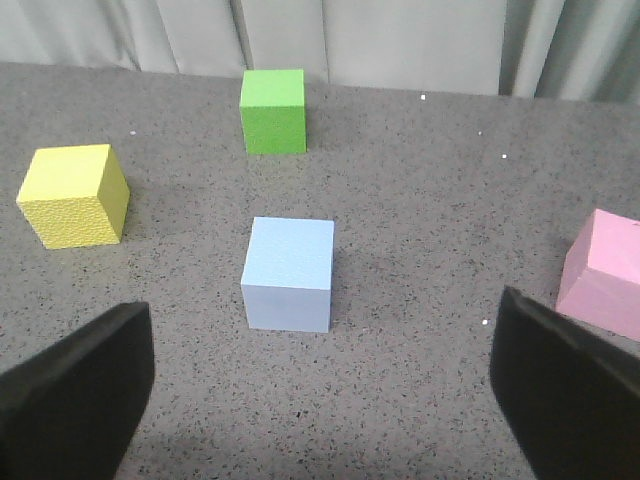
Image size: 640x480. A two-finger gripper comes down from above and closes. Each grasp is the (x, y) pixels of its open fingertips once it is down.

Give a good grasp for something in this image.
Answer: [[234, 114], [316, 112]]

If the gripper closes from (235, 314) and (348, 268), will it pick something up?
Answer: Yes

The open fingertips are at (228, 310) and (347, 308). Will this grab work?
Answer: Yes

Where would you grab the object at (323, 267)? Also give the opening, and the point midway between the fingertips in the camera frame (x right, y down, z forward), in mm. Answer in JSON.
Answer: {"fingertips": [[238, 272], [346, 279]], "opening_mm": 81, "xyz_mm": [-21, 43, 363]}

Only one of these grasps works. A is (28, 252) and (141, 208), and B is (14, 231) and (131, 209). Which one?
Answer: B

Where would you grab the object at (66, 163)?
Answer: [[18, 216], [133, 198]]

